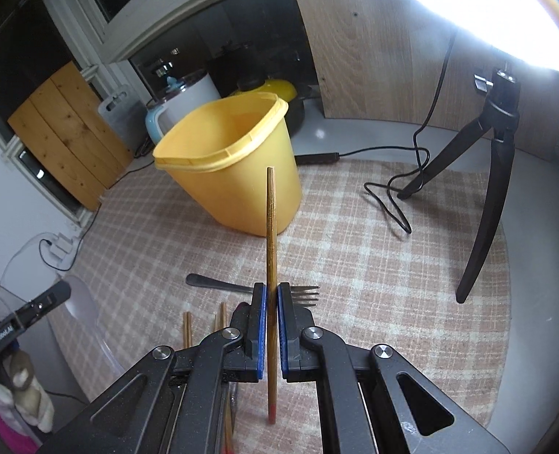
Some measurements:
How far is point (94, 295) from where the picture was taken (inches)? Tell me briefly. Relative to the camera, point (94, 295) sits at a depth of 12.6 in.
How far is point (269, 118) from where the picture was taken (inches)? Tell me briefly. Relative to the camera, point (269, 118) sits at a depth of 6.9 in.
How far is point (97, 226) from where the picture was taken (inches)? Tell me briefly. Relative to the camera, point (97, 226) sits at a depth of 17.8 in.
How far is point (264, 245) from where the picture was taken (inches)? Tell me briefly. Relative to the camera, point (264, 245) sits at a depth of 10.8 in.
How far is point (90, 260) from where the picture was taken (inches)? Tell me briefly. Relative to the camera, point (90, 260) sits at a depth of 15.2 in.
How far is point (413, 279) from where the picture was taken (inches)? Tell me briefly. Relative to the camera, point (413, 279) sits at a depth of 7.8 in.
